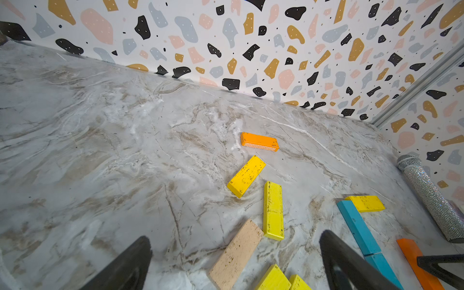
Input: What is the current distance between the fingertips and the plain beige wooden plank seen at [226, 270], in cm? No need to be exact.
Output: 13 cm
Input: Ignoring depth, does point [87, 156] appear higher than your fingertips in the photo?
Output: Yes
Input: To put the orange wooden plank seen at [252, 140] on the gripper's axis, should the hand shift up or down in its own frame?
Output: Down
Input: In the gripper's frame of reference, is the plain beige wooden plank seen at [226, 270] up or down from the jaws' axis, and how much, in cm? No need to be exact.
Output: Down: 12 cm
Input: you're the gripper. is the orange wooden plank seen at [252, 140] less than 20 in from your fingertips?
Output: Yes
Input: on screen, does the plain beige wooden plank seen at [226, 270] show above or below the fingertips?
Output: Below
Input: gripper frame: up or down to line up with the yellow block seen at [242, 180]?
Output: Down
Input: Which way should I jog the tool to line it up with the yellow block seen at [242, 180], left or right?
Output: Right
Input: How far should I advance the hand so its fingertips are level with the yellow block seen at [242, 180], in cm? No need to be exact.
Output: 17 cm
